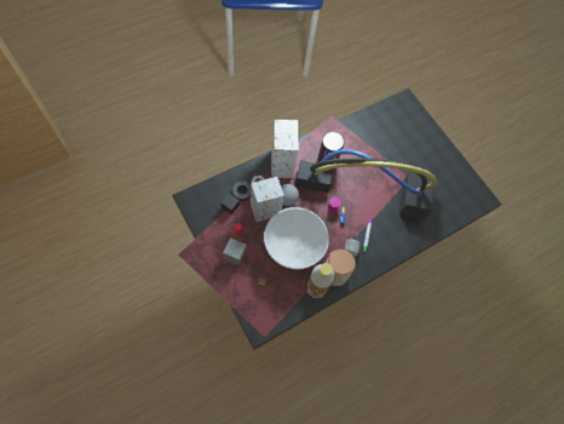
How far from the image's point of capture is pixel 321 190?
4.715 feet

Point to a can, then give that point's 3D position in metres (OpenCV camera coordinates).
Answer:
(341,265), at (0.156, 0.140, 1.238)

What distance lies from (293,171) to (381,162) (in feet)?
1.032

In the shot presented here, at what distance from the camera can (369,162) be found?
1201 mm

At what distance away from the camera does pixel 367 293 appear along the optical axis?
6.549 ft

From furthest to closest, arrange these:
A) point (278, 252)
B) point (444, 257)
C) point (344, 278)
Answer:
point (444, 257)
point (278, 252)
point (344, 278)

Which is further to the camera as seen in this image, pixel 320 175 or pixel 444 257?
pixel 444 257

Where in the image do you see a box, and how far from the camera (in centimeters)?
(285, 148), 130.5 centimeters

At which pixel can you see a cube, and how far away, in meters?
(234, 251), 1.299 meters

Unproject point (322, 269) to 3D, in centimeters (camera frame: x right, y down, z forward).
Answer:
(9.9, 14.0, 116.2)

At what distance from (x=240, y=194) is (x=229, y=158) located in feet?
2.773

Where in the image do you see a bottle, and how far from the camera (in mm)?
(320, 280), 1189 mm

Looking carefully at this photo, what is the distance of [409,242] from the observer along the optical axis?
1.397m

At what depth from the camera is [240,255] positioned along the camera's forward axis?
4.253 ft

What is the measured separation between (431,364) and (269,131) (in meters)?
1.255

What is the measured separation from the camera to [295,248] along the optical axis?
1.361 m

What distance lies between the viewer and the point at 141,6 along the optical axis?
2552 mm

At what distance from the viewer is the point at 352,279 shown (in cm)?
134.0

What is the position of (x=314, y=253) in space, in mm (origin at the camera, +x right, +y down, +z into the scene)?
(91, 118, 1345)

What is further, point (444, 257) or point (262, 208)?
point (444, 257)

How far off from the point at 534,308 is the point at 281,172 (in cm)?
134.5
